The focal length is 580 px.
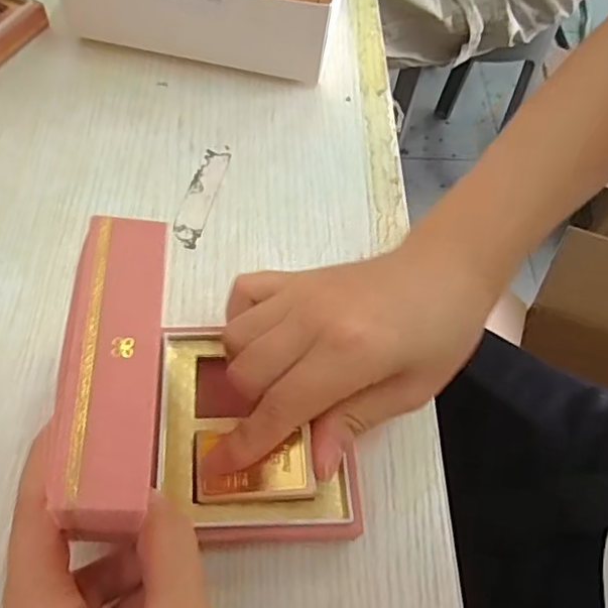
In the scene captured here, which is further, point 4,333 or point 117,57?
point 117,57

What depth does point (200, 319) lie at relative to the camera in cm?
28.8

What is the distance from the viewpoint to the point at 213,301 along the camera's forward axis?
0.293 meters

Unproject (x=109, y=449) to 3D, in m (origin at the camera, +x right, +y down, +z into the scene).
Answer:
(-0.053, 0.039, 0.156)

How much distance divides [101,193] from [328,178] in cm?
12.8

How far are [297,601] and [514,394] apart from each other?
0.914 ft

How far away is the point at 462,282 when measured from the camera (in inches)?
9.44

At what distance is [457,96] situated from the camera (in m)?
1.386

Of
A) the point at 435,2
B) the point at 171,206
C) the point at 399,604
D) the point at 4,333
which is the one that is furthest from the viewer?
the point at 435,2

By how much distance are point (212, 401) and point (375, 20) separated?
293 mm

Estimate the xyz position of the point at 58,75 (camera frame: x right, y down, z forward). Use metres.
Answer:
(-0.160, -0.150, 0.359)

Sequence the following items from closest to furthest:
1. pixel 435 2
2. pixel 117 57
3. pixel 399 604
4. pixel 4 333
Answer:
pixel 399 604 → pixel 4 333 → pixel 117 57 → pixel 435 2

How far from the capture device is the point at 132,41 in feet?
1.169

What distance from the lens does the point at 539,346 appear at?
3.074 ft

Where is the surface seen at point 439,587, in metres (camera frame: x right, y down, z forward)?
(0.052, 0.111, 0.245)

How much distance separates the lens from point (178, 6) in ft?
1.066

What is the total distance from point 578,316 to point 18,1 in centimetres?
83.3

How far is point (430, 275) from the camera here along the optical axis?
237 mm

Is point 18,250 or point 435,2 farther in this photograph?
point 435,2

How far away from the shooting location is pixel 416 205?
1.249 metres

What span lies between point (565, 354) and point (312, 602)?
795mm

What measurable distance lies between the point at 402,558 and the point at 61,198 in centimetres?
24.4

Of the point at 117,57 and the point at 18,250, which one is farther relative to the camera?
the point at 117,57
